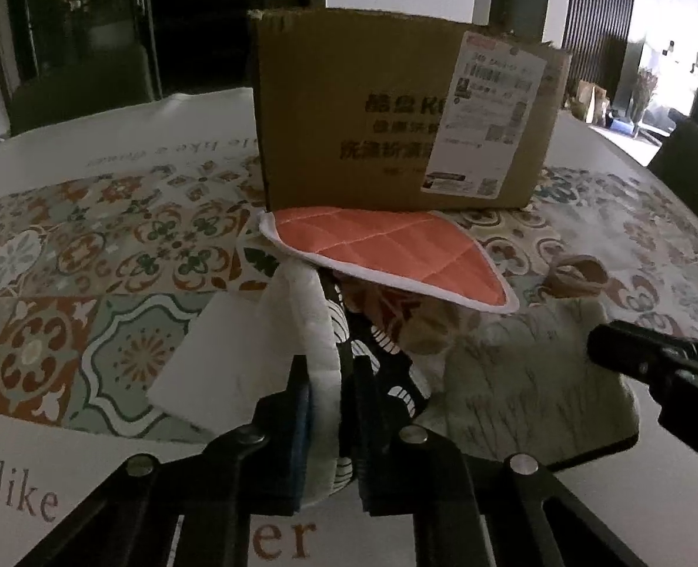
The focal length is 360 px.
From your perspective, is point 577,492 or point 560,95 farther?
point 560,95

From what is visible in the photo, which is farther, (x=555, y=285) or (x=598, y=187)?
(x=598, y=187)

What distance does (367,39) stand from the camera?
7.12 inches

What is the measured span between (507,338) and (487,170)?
0.162 m

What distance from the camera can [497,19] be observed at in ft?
8.601

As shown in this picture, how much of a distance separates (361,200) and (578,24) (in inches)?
109.97

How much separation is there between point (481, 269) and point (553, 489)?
168mm

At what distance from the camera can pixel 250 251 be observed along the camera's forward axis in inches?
9.76

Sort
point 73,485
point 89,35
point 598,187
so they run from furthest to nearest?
1. point 89,35
2. point 598,187
3. point 73,485

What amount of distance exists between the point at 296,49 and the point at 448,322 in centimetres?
18.5

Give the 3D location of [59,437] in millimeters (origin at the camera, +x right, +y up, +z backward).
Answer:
(-155, -86, -136)

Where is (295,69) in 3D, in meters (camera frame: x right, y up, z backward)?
(-0.031, 0.128, -0.188)

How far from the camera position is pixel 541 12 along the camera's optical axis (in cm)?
197.6

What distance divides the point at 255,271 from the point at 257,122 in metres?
0.099

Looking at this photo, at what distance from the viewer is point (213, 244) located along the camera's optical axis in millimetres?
252

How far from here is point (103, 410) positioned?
15.3 centimetres

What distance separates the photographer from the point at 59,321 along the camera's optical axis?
18.9 cm

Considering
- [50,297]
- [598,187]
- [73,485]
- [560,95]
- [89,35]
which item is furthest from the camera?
[89,35]

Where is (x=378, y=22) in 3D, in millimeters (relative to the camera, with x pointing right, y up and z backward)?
(20, 155, -173)

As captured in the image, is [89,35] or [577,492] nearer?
[577,492]

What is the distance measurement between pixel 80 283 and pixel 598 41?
10.308 feet

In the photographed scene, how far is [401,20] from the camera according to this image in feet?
0.572

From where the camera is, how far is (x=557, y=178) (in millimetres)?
373
